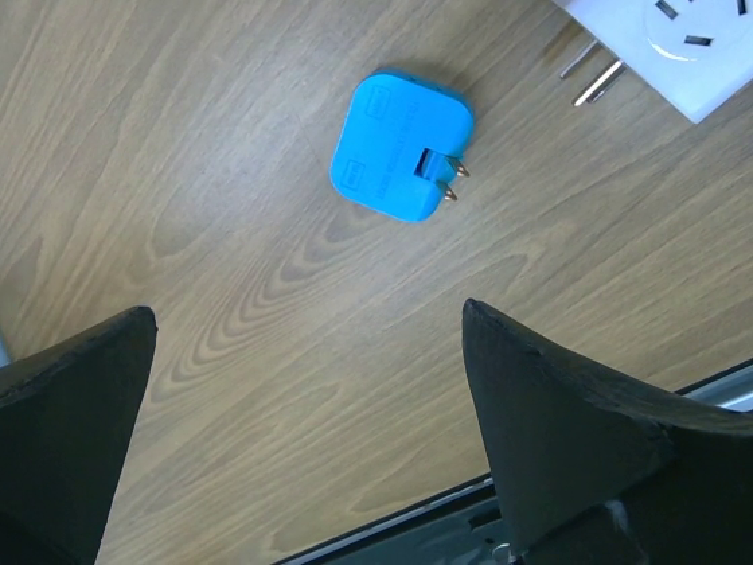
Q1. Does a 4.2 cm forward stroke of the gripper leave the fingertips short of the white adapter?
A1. Yes.

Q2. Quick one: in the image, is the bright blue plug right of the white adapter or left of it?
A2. Left.

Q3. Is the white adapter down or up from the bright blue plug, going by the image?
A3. Up.

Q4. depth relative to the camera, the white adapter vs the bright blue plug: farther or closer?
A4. Closer.

